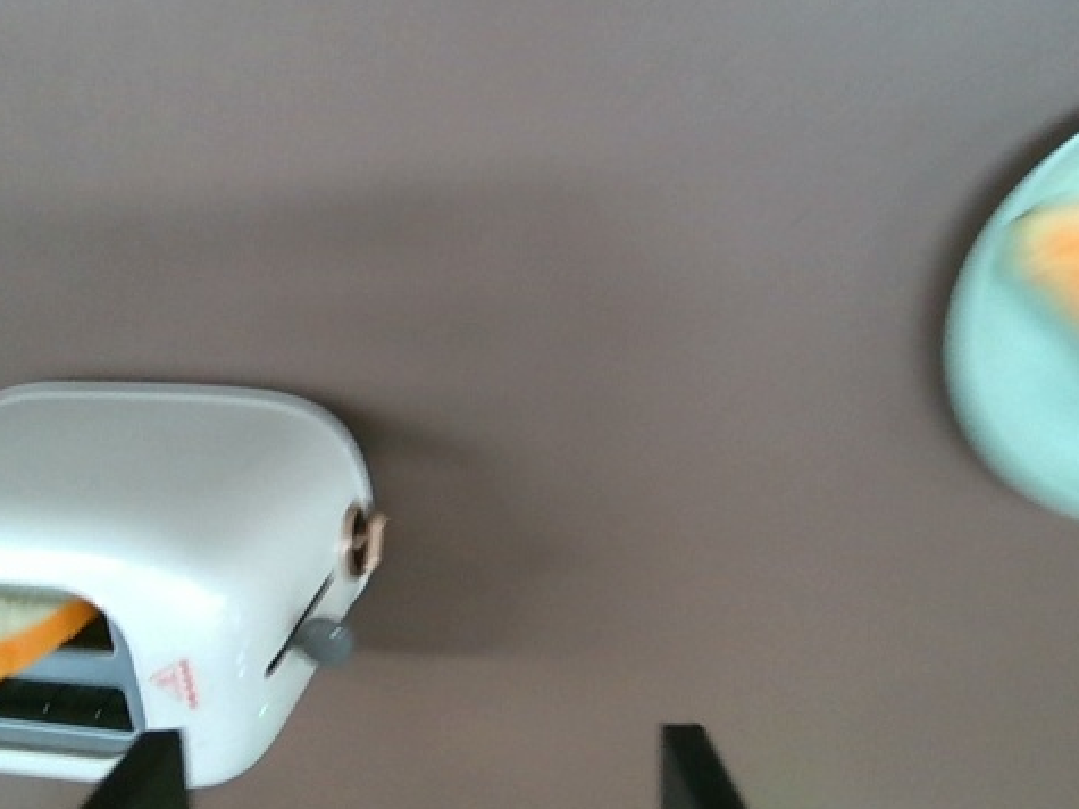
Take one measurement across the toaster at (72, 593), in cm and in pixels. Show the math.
Physical size ≈ 19.9 cm
Edges: (62, 775), (84, 383)
Size in pixels = √((84 - 62)² + (775 - 383)²) = 393 px
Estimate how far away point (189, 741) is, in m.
0.356
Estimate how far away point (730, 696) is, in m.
0.497
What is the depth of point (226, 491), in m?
0.373
